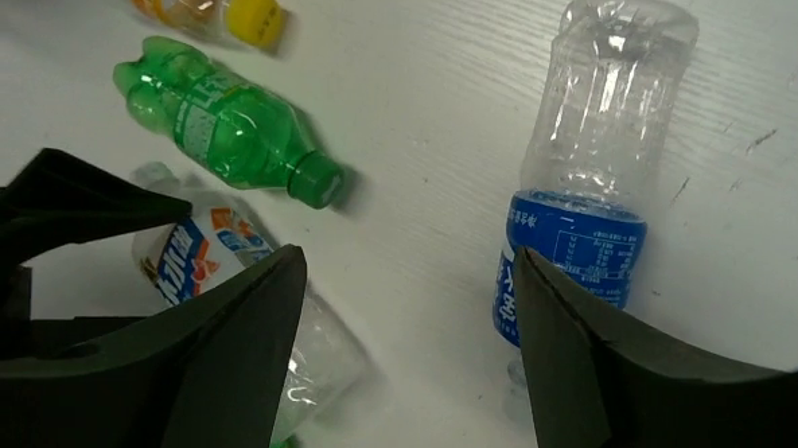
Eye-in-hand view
When a scanner sweeps this picture from top to bottom, does it reach the green bottle seen at <240, 131> earlier than the blue-labelled bottle seen at <623, 46>? no
To help a person at the camera spot the green bottle seen at <240, 131>, should I tell them it's right or left of the blue-labelled bottle seen at <623, 46>? left
Using the usual image convention with the origin at the top-left corner, which has a smaller row index: the green bottle seen at <240, 131> or the blue-labelled bottle seen at <623, 46>? the blue-labelled bottle
Turn this picture upside down. Is the blue-labelled bottle seen at <623, 46> then on the left or right of the green bottle seen at <240, 131>? left
